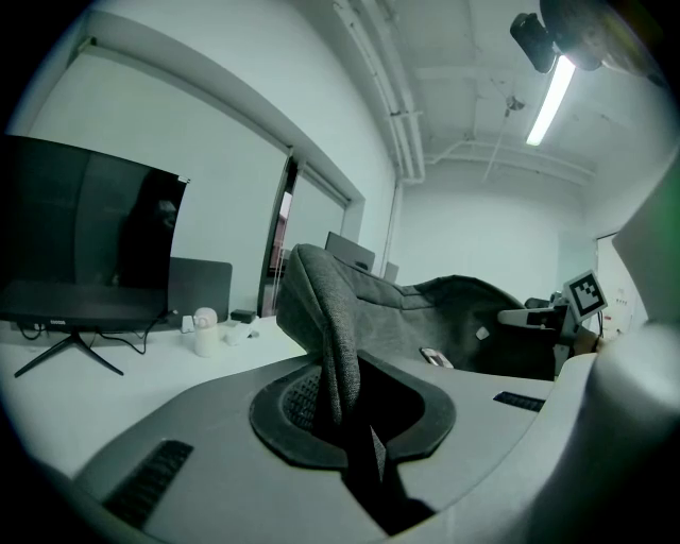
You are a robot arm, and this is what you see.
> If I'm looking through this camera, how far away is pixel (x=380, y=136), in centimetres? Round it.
161 cm
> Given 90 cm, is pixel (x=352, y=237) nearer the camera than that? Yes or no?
no
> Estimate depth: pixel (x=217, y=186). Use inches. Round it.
22 in
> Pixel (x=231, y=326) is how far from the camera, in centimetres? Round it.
54 cm
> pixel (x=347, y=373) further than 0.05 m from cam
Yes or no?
yes
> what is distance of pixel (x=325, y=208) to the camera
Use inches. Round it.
52 in
